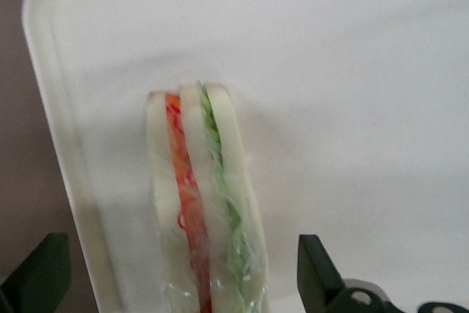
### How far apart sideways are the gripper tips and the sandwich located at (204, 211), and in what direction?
0.3 in to the right

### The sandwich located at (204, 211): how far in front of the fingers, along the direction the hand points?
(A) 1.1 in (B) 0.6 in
B

